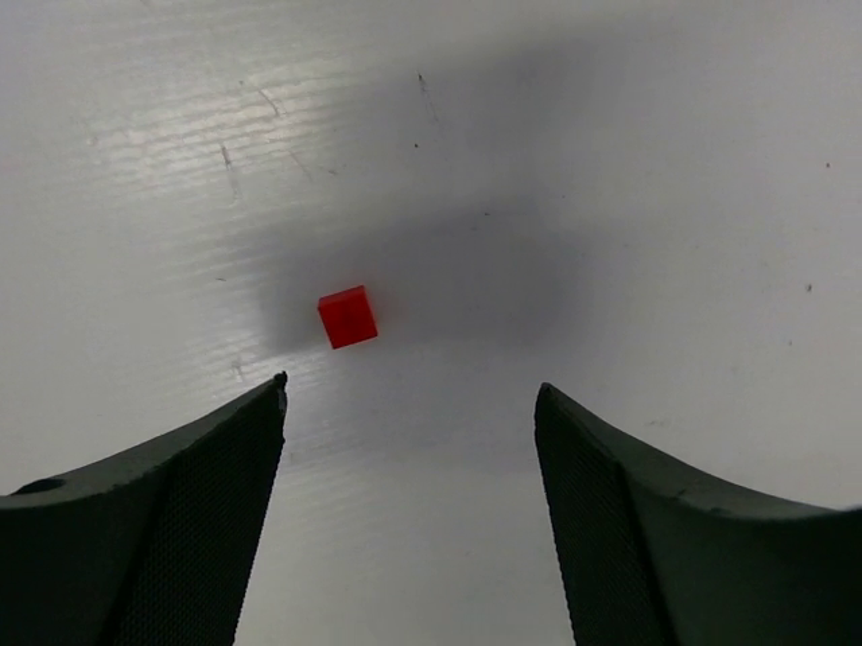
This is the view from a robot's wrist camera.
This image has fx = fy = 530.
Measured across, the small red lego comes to 16mm.
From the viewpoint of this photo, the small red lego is 175mm away.
